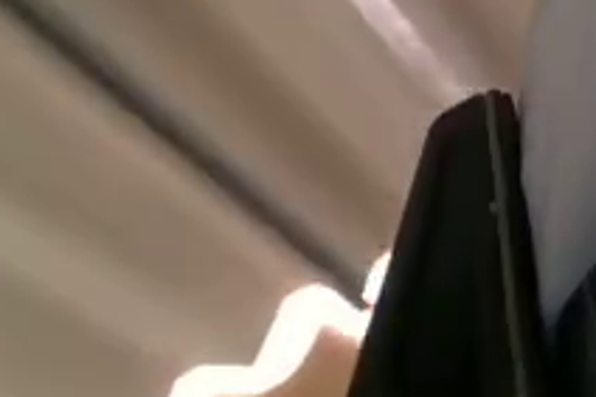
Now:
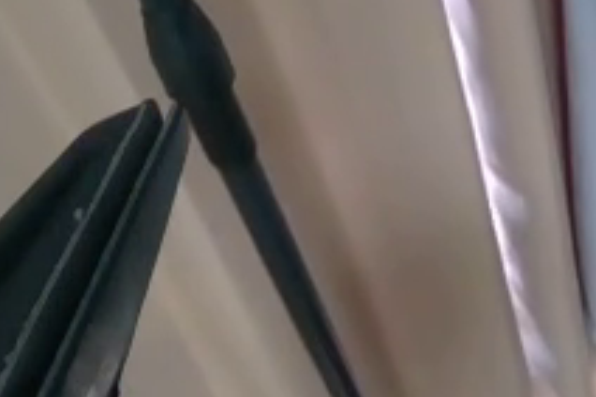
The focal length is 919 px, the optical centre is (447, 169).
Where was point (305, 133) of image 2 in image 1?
out of view
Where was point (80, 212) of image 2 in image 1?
on the gripper
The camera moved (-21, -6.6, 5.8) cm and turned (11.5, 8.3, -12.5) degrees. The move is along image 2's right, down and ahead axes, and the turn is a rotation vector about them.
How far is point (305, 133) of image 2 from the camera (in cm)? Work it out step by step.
Match in image 1: out of view, so can't triangulate
Estimated depth ≈ 72.1 cm
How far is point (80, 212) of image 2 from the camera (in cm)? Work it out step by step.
Match in image 1: it moves with the camera, so can't triangulate
Estimated depth ≈ 17.0 cm
